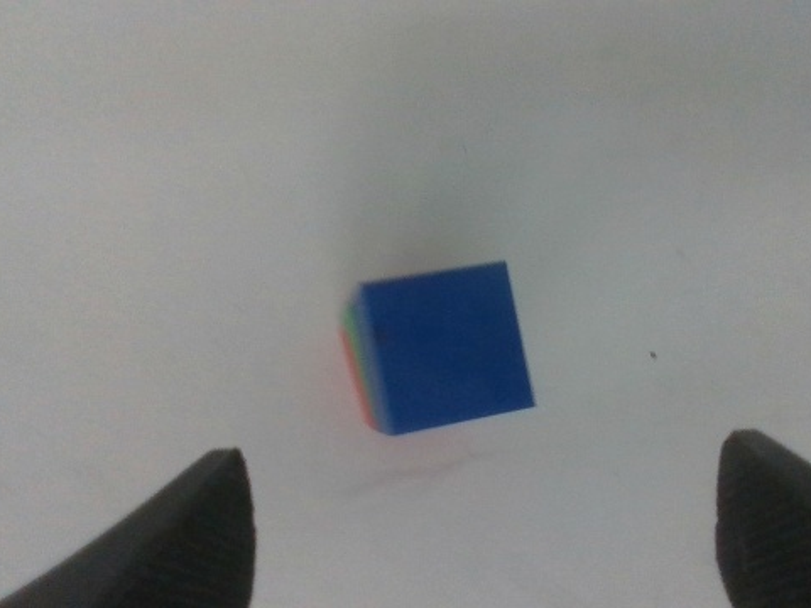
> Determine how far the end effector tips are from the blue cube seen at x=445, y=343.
141 mm
